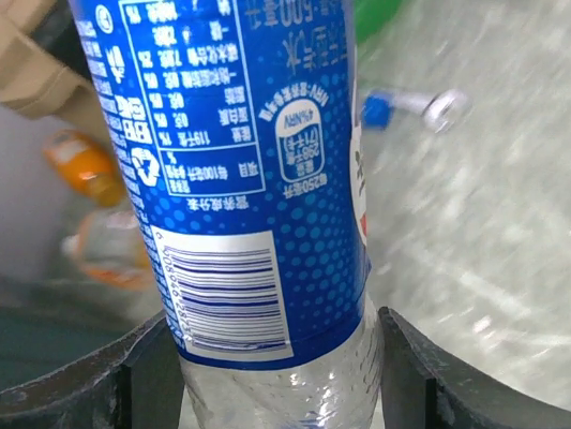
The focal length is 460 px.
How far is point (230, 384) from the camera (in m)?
0.109
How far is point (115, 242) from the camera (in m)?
0.415
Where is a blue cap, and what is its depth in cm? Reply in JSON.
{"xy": [377, 104], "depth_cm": 42.2}
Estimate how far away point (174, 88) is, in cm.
7.3
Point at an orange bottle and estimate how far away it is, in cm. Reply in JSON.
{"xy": [84, 165], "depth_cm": 56.8}
